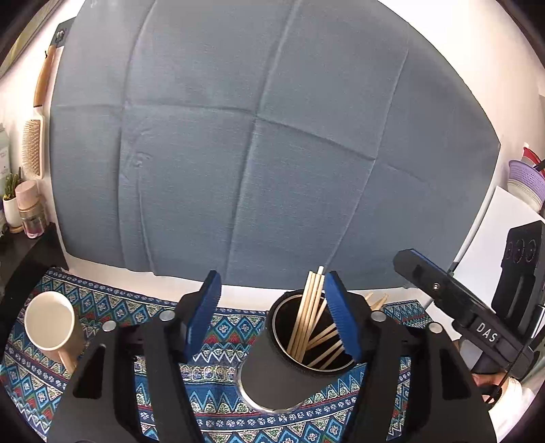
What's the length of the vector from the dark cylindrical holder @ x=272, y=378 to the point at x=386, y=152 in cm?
Straight-line distance, the dark cylindrical holder @ x=272, y=378 to the point at x=386, y=152: 36 cm.

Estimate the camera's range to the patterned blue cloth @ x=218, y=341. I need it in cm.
In this image, the depth of the patterned blue cloth @ x=218, y=341 is roughly 29 cm.

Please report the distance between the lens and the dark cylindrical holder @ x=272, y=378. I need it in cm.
Measured from the camera, the dark cylindrical holder @ x=272, y=378 is 16 cm away.

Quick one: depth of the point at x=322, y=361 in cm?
From the lens, the point at x=322, y=361 is about 20 cm away.

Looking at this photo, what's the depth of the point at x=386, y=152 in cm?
The image puts the point at x=386, y=152 at a depth of 31 cm.

